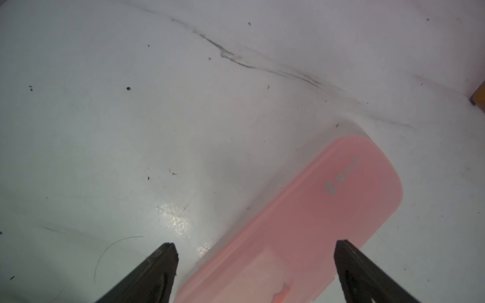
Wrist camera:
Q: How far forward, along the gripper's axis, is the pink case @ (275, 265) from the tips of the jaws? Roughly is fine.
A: about 3 cm
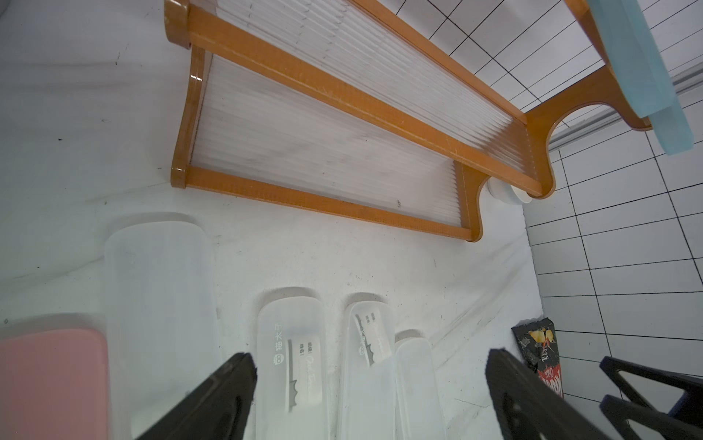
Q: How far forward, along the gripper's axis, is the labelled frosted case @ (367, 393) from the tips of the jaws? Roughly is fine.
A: about 13 cm
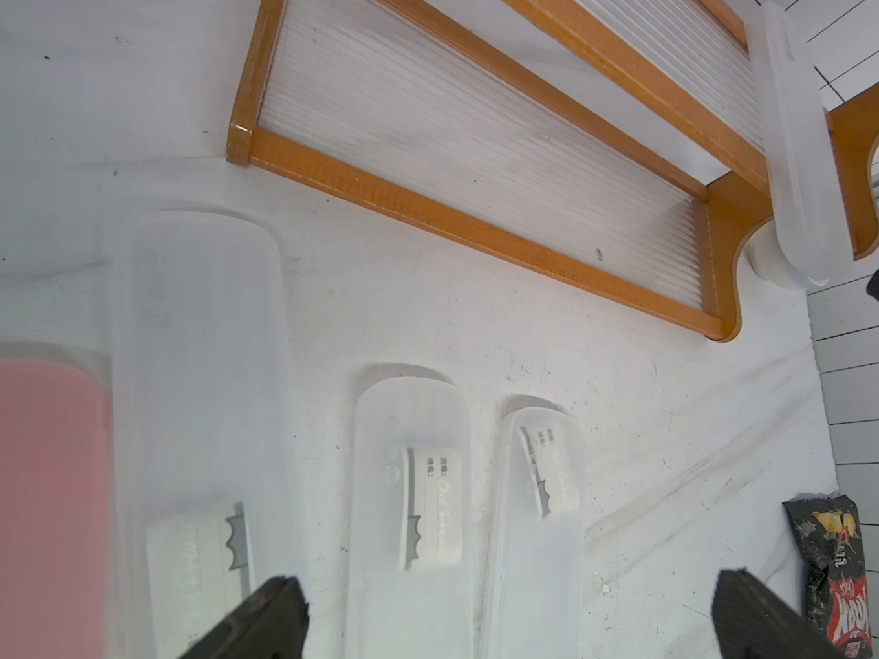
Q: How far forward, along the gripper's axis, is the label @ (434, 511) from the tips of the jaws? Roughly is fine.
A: about 14 cm
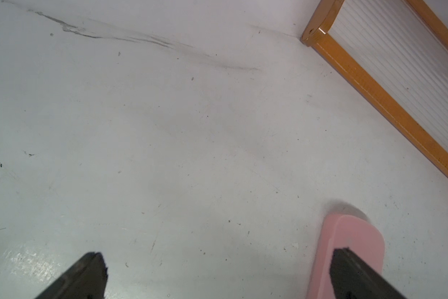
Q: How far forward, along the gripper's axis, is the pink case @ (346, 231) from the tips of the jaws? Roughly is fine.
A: about 14 cm
